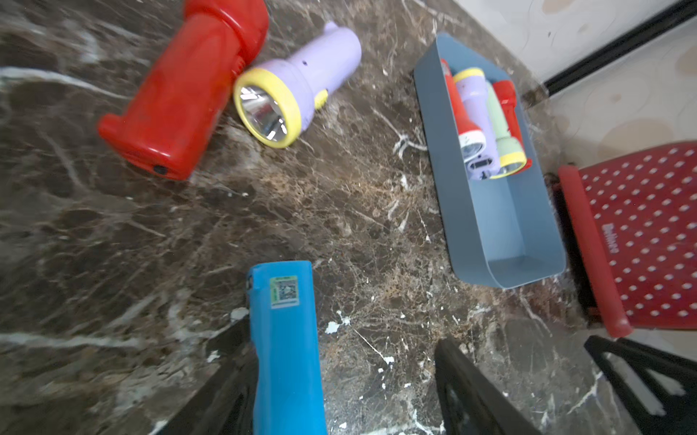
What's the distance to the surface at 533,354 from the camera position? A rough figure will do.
About 30 centimetres
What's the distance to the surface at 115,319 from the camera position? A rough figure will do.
About 12 centimetres
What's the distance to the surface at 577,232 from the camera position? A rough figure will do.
About 41 centimetres
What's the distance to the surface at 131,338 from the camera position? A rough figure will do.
About 12 centimetres
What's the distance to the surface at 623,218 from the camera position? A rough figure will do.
About 38 centimetres
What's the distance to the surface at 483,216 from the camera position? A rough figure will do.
About 31 centimetres
